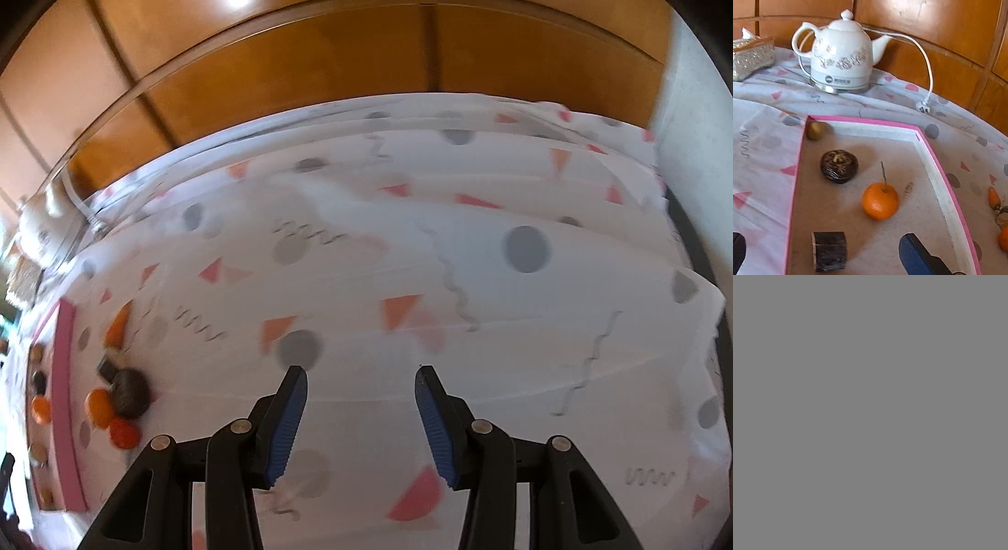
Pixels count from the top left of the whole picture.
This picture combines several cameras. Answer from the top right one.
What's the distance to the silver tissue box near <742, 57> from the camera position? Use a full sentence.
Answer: The silver tissue box near <742, 57> is at a depth of 43.7 centimetres.
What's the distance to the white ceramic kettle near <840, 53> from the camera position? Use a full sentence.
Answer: The white ceramic kettle near <840, 53> is at a depth of 41.5 centimetres.
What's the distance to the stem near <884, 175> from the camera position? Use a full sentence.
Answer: The stem near <884, 175> is at a depth of 26.7 centimetres.
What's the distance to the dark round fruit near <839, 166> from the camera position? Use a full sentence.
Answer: The dark round fruit near <839, 166> is at a depth of 23.4 centimetres.
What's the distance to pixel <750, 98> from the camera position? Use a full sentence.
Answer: Pixel <750, 98> is at a depth of 38.1 centimetres.
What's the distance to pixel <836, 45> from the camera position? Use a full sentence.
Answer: Pixel <836, 45> is at a depth of 41.0 centimetres.
